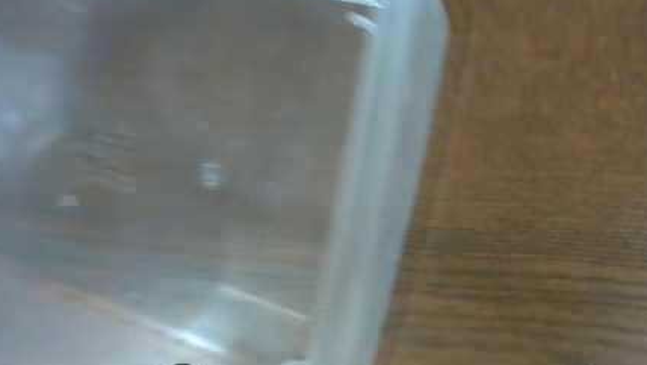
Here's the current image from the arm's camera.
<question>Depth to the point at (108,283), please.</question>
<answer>24.9 cm</answer>
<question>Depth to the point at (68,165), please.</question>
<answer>25.3 cm</answer>
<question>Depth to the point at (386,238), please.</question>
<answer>18.9 cm</answer>
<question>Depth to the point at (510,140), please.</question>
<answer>16.9 cm</answer>
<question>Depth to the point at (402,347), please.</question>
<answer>19.0 cm</answer>
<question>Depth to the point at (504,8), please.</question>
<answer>16.7 cm</answer>
